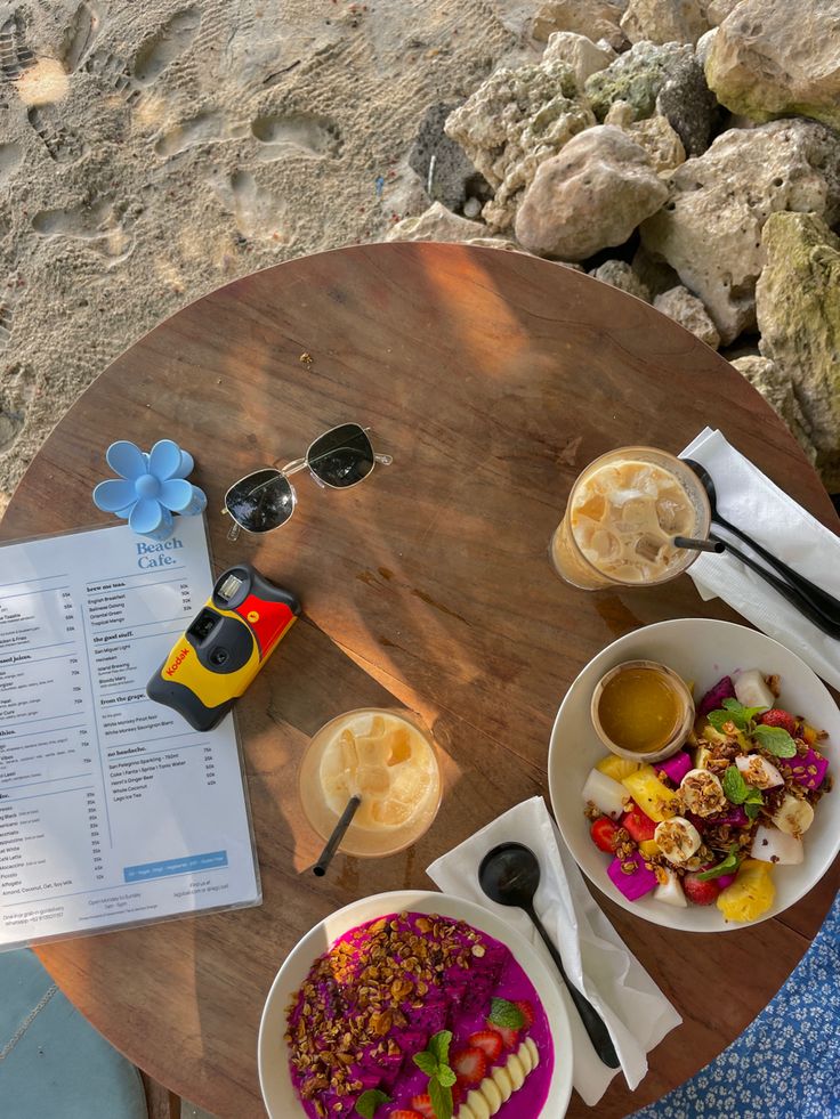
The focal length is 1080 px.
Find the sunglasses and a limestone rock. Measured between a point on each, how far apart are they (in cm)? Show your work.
Sunglasses: pixel (324, 467), depth ≈ 80.2 cm
Limestone rock: pixel (517, 129), depth ≈ 111.5 cm
Difference across the image ≈ 41.4 cm
Depth difference = 111.5 − 80.2 = 31.3 cm
Distance = √(difference across the image² + depth difference²) = √(41.4² + 31.3²) = 51.9 cm
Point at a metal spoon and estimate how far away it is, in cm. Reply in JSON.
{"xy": [519, 891], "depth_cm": 75.8}
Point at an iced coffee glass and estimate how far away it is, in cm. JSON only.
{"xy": [630, 520], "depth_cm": 75.3}
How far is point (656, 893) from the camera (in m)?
0.714
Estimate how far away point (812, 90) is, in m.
0.973
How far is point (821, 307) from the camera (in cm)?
92.7
